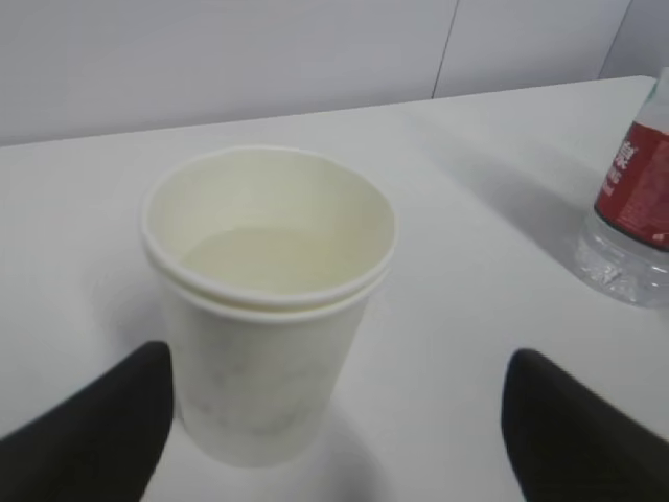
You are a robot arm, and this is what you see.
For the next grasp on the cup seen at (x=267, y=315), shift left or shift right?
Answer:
Looks like left.
